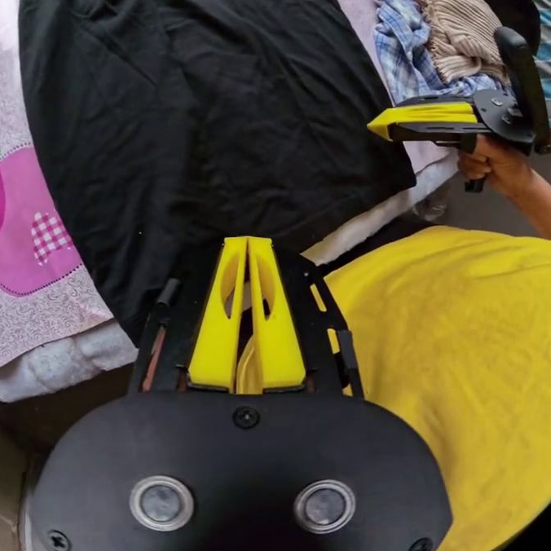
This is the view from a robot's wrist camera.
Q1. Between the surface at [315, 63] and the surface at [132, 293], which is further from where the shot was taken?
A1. surface at [315, 63]

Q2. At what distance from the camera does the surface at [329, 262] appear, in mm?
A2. 297

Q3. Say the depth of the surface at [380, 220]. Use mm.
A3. 316

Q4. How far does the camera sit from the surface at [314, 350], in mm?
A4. 75

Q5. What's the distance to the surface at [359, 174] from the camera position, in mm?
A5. 261

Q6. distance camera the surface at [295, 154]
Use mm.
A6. 213

